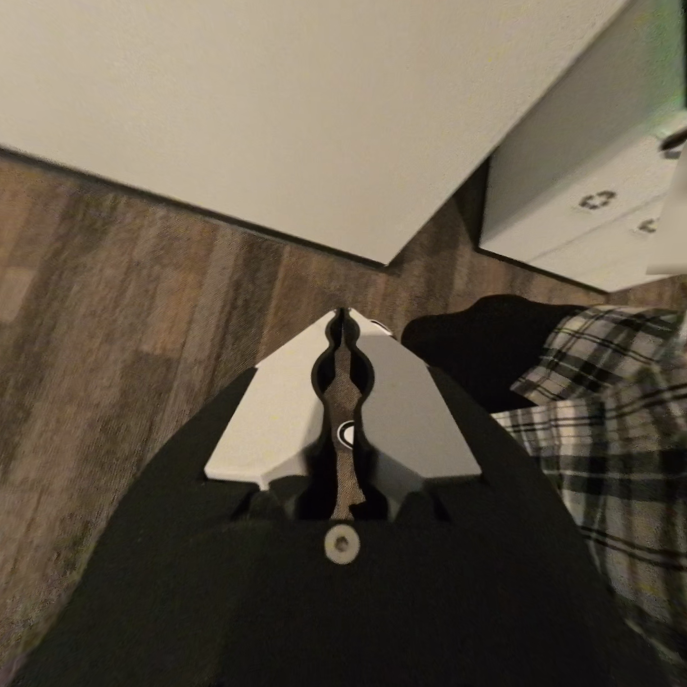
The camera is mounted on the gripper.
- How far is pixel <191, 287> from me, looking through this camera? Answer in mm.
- Approximately 1037 mm.
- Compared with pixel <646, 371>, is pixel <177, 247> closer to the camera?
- Nope.
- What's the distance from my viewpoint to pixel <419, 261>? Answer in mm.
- Approximately 1258 mm.
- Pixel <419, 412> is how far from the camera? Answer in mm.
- Approximately 79 mm.
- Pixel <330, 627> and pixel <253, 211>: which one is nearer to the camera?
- Pixel <330, 627>.
